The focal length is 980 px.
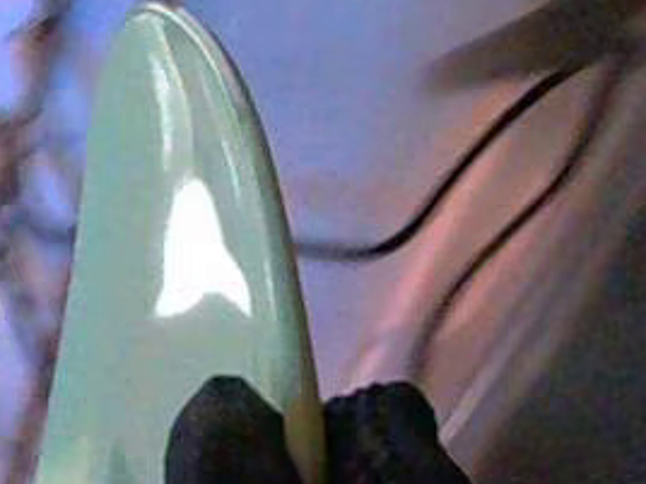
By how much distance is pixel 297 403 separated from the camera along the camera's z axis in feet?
0.30

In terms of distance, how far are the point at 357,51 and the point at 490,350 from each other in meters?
0.14

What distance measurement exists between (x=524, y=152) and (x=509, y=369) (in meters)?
0.10

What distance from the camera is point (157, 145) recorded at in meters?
0.17

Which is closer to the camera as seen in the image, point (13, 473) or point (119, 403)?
point (119, 403)

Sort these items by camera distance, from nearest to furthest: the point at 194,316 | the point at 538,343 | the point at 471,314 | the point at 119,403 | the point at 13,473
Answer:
the point at 194,316, the point at 119,403, the point at 538,343, the point at 471,314, the point at 13,473

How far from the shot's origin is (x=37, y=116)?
0.46 metres

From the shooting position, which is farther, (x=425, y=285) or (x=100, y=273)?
(x=425, y=285)

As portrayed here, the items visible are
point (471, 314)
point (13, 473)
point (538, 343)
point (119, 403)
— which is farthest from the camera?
point (13, 473)

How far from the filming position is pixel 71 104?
1.485 feet

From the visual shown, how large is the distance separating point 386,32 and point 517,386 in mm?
162

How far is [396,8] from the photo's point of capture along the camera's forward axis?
42.8 centimetres

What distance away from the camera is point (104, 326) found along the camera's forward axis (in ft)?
0.65

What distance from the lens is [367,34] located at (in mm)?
436

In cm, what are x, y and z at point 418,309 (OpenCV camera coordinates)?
(4.7, 3.4, 49.0)

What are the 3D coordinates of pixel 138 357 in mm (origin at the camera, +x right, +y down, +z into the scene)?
(-34, 21, 176)

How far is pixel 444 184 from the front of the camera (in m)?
0.41

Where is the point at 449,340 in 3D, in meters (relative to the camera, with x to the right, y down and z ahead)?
(0.062, 0.050, 0.484)

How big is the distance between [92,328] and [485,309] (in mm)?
289

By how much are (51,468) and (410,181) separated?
0.911 feet

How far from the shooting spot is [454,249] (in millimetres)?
468

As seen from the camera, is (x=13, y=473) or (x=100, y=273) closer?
(x=100, y=273)
